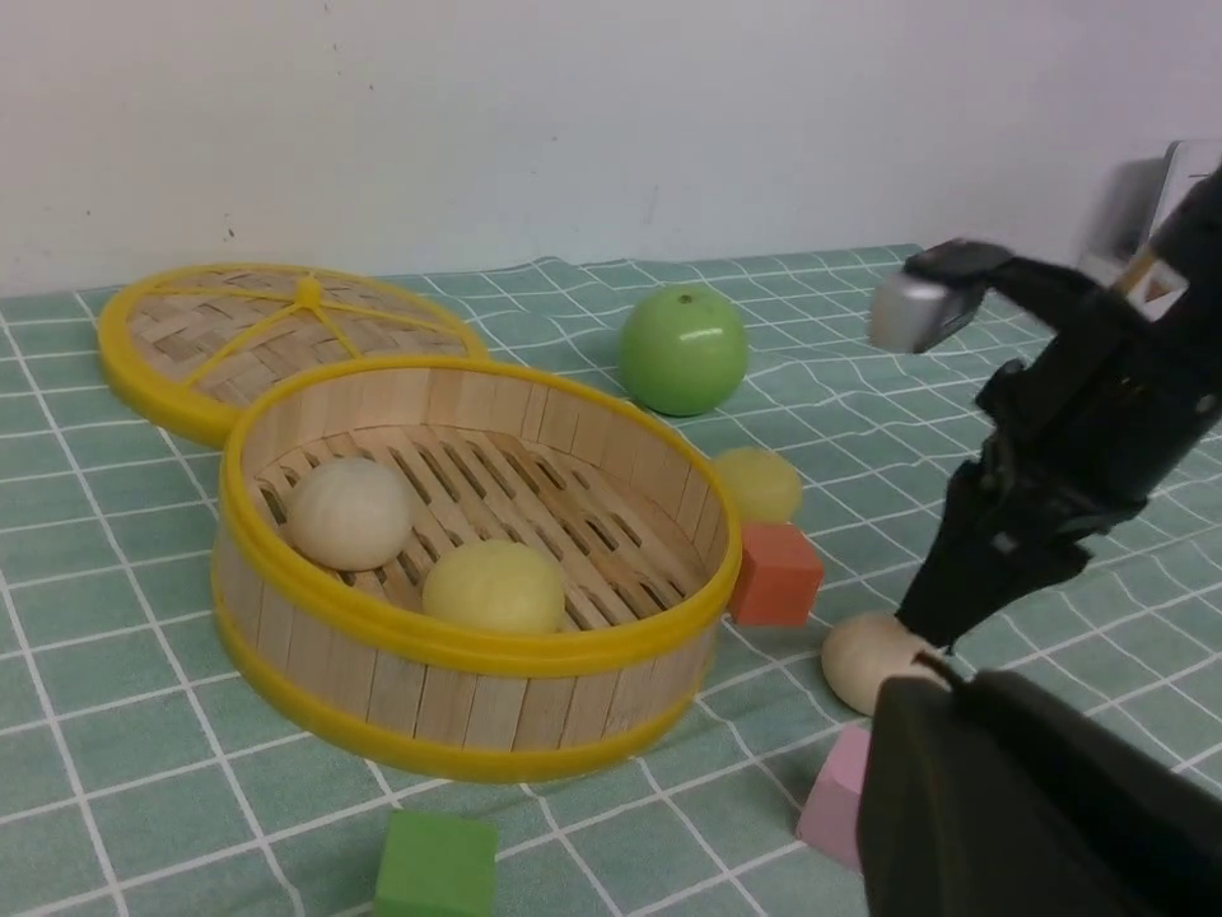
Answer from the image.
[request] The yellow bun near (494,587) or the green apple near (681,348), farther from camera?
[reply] The green apple is more distant.
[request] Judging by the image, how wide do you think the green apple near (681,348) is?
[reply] Just about 7.5 cm.
